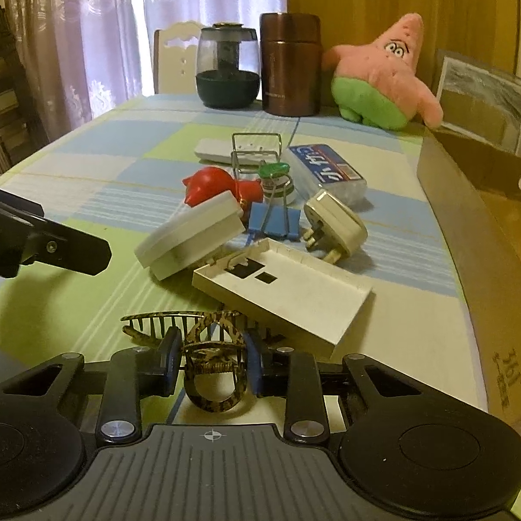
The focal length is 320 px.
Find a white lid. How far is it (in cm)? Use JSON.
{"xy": [182, 226], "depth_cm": 18.2}
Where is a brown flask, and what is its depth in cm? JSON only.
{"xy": [291, 37], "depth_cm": 43.7}
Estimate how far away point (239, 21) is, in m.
1.198
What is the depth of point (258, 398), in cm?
14.5
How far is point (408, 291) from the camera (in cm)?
20.0
